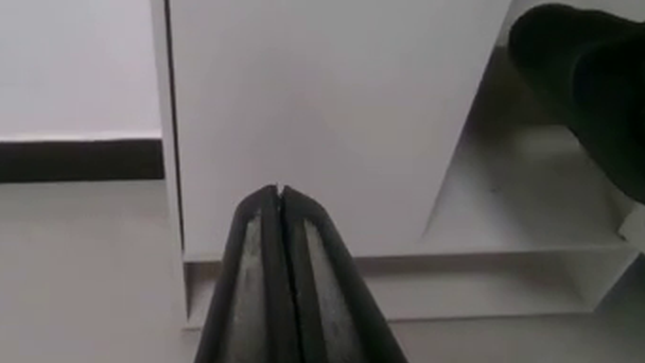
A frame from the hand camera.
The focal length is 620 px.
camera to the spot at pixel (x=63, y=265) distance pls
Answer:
The spot at pixel (x=63, y=265) appears at a camera distance of 24.3 inches.
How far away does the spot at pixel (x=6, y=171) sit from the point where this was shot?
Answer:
The camera sees the spot at pixel (x=6, y=171) at a depth of 25.3 inches.
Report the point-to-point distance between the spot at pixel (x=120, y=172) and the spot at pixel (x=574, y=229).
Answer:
The Euclidean distance from the spot at pixel (x=120, y=172) to the spot at pixel (x=574, y=229) measures 18.6 inches.
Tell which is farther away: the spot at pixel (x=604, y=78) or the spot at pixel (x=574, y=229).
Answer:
Between the spot at pixel (x=604, y=78) and the spot at pixel (x=574, y=229), the greater distance from the camera belongs to the spot at pixel (x=574, y=229).
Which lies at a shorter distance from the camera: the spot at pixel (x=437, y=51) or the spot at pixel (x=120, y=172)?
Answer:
Between the spot at pixel (x=437, y=51) and the spot at pixel (x=120, y=172), the one that comes first in depth is the spot at pixel (x=437, y=51).
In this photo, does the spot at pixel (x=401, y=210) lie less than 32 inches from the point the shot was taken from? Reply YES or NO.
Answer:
YES
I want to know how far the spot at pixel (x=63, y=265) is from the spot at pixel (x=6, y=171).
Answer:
The actual distance between the spot at pixel (x=63, y=265) and the spot at pixel (x=6, y=171) is close to 5.1 inches.
